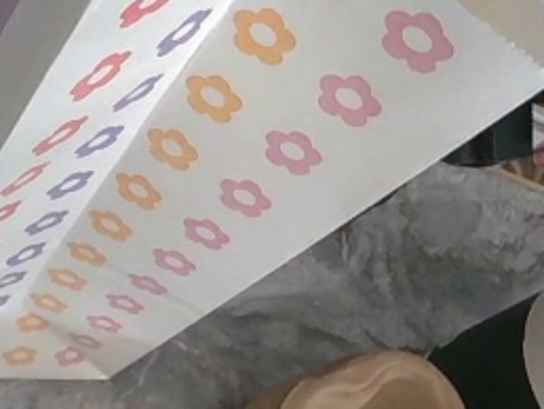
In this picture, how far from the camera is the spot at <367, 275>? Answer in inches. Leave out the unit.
18.6

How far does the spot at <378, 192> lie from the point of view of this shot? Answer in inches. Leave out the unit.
7.9

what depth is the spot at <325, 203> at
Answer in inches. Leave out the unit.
8.3

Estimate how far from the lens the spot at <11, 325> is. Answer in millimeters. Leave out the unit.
321

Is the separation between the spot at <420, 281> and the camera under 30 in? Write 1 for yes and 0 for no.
1

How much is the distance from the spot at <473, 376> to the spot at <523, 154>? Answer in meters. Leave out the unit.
0.142

